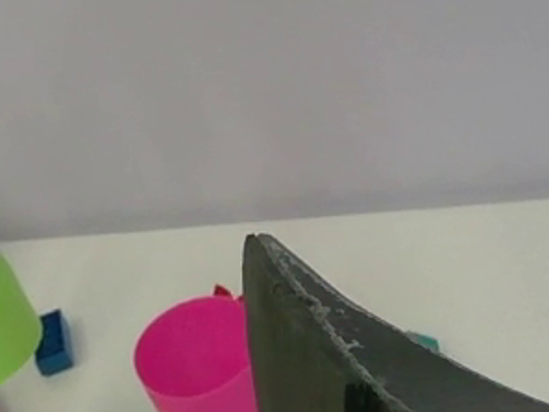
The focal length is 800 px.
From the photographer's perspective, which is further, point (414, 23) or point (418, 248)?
point (418, 248)

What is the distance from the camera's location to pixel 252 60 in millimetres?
756

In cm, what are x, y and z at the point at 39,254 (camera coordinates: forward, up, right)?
(90.4, -5.6, -27.2)

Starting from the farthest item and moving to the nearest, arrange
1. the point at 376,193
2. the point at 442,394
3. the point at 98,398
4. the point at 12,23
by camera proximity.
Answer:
1. the point at 376,193
2. the point at 12,23
3. the point at 98,398
4. the point at 442,394

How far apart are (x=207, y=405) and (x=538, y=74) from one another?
0.43 m

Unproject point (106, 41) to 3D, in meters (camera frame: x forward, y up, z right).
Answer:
(0.763, 0.162, -0.165)

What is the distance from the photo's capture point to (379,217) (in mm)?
822

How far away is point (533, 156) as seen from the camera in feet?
2.56

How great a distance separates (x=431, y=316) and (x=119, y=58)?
373 mm

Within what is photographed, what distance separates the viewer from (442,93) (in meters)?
0.75

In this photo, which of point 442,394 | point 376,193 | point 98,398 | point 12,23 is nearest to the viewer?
point 442,394

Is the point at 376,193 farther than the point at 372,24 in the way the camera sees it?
Yes

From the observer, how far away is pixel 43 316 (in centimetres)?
77.9

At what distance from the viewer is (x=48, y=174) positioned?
0.88 m

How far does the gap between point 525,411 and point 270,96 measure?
2.338 ft

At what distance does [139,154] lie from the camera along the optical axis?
84.5 cm

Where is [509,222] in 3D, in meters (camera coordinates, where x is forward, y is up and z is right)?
(0.777, -0.013, 0.209)

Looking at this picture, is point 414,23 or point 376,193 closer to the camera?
point 414,23

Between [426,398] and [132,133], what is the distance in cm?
77.2

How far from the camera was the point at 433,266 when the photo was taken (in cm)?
75.2

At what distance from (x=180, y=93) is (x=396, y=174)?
0.743 ft

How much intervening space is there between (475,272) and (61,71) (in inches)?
17.21

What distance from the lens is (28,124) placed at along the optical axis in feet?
2.77
